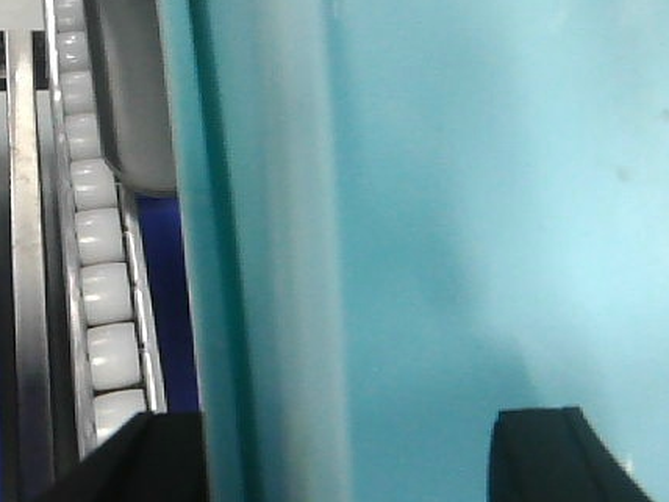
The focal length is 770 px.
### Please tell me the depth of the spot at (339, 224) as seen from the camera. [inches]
6.8 inches

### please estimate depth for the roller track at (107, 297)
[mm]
415 millimetres

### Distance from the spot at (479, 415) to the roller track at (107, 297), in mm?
285 millimetres

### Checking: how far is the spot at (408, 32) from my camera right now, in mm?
176 millimetres

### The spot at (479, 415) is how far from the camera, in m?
0.176 metres

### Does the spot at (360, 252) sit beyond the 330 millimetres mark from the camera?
nope

